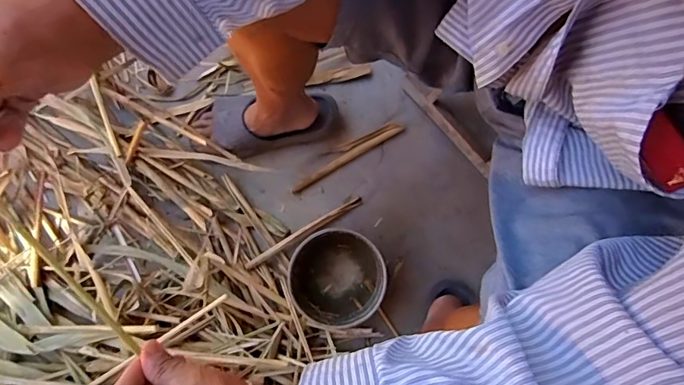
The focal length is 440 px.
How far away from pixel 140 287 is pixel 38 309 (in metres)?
0.17

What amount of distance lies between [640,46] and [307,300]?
63.2 cm

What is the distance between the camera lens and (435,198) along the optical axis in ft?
2.72

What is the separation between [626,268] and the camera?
1.063 ft

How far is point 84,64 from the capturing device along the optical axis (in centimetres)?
29.7

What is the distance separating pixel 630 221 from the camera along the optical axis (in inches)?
15.54

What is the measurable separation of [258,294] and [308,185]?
8.43 inches

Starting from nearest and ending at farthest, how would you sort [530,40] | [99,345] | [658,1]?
1. [658,1]
2. [530,40]
3. [99,345]

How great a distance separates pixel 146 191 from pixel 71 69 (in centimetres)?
56.5

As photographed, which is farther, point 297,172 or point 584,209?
point 297,172

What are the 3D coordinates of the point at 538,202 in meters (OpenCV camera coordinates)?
(0.198, 0.010, 0.448)

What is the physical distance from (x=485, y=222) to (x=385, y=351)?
0.55 m

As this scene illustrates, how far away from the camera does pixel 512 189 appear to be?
0.48 meters

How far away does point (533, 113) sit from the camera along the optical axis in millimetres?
432

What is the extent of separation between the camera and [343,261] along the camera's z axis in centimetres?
79.5

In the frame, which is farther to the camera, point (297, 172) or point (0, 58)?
point (297, 172)

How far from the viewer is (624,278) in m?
0.32

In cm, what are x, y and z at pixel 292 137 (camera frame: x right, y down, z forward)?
(-8.8, -9.9, 80.2)

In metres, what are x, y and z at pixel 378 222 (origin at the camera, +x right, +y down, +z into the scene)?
(0.067, 0.055, 0.819)

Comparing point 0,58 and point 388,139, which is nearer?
point 0,58

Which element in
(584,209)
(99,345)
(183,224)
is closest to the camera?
(584,209)

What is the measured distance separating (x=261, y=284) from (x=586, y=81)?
616 millimetres

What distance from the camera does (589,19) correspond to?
0.977ft
